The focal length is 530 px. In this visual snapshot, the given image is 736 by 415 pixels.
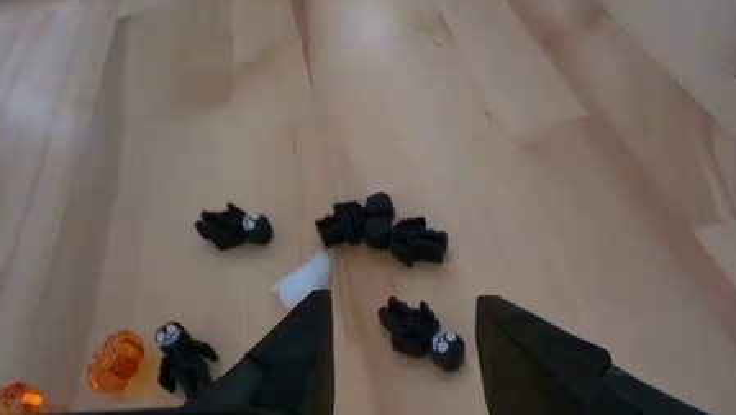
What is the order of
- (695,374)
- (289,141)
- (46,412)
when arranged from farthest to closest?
1. (289,141)
2. (46,412)
3. (695,374)

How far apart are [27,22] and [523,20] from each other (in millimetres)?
386

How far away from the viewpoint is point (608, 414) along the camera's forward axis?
0.200 ft

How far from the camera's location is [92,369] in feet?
0.64

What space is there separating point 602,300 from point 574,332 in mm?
17

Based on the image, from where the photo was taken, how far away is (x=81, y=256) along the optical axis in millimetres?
249

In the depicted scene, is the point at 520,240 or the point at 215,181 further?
the point at 215,181

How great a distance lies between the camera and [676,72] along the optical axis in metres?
0.27

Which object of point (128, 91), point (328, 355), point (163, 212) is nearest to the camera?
point (328, 355)

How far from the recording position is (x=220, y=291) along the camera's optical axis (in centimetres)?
22.2

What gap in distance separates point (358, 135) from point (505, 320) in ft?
0.64

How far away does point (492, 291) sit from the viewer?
0.655ft

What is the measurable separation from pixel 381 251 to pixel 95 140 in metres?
0.19

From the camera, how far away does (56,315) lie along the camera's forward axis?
22.8 centimetres

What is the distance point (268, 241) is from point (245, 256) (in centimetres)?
1.2

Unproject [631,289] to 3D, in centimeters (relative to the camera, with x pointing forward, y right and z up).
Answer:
(19.0, 9.7, -3.0)

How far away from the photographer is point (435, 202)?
9.26 inches

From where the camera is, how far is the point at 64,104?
34.3cm

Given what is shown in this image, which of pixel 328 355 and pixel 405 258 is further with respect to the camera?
pixel 405 258

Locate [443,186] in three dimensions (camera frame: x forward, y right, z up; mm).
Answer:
(241, 34, 9)

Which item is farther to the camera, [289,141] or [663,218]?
[289,141]

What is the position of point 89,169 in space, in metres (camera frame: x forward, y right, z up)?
(0.292, -0.151, 0.020)

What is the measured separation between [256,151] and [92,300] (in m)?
0.10
